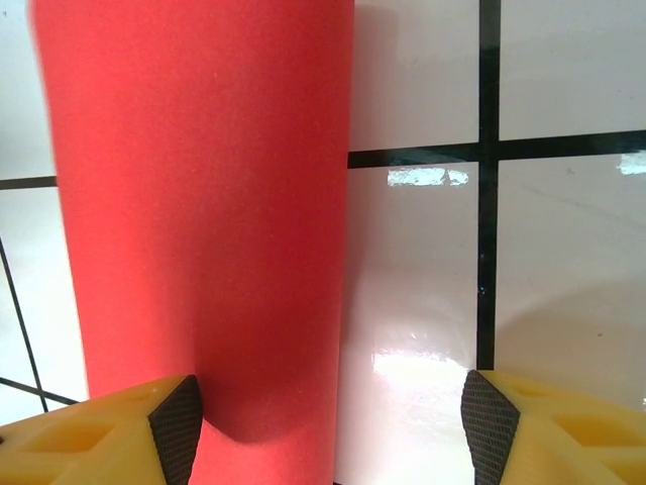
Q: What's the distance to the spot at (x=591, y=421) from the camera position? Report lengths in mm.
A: The depth is 68 millimeters.
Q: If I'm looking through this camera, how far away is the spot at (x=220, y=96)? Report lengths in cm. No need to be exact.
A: Close to 8 centimeters.
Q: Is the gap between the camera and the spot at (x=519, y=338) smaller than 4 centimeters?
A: no
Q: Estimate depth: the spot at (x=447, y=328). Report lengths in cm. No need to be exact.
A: The spot at (x=447, y=328) sits about 10 centimeters away.
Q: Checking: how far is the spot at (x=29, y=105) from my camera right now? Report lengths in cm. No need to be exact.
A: About 14 centimeters from the camera.
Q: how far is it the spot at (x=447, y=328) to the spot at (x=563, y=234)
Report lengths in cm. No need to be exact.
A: Roughly 3 centimeters in a straight line.
